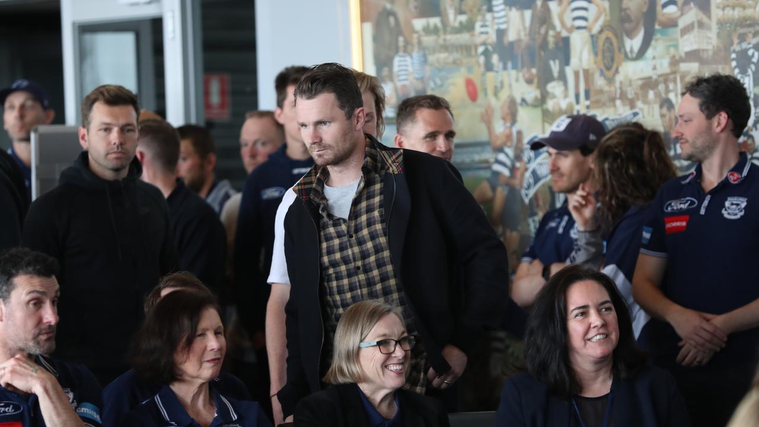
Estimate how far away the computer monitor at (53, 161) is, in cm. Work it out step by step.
Endpoints: (37, 126), (37, 198)
Physical size ≈ 35.9 cm
Apparent size = 198 - 126 = 72 px
Focal length ≈ 1970 px
Depth = focal length · physical size / apparent size = 1970 · 35.9 / 72 = 982.3 cm
